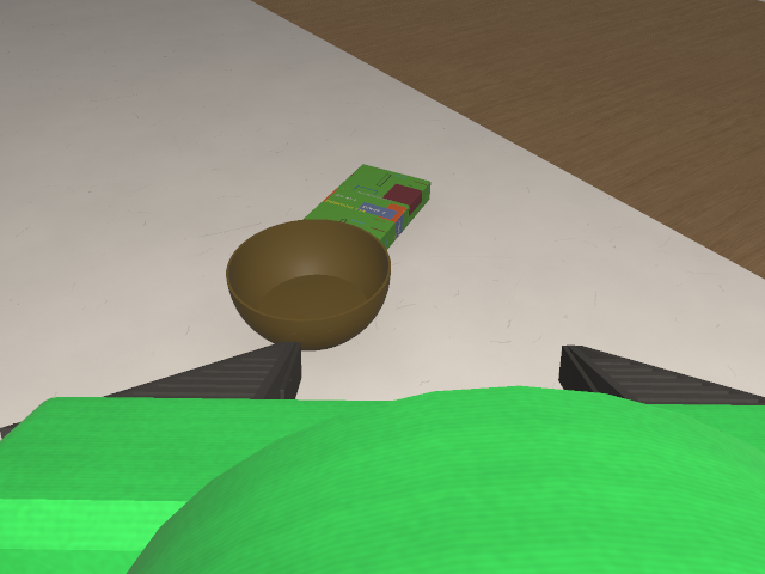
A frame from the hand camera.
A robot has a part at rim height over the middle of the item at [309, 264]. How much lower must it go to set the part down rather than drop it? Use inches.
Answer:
1.2
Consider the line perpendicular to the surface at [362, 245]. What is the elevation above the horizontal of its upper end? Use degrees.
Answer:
8
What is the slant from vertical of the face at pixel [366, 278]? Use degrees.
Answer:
31
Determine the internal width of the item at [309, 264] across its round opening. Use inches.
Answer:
3.1
